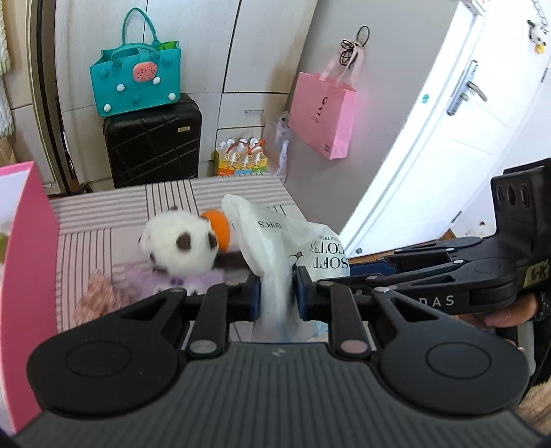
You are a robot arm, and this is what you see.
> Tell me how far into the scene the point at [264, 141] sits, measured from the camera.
Around 1259mm.
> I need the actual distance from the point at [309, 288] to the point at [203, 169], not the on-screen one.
Around 1261mm.
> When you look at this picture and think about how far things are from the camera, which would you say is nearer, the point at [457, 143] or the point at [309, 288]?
The point at [309, 288].
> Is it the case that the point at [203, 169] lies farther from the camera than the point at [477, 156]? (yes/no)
Yes.
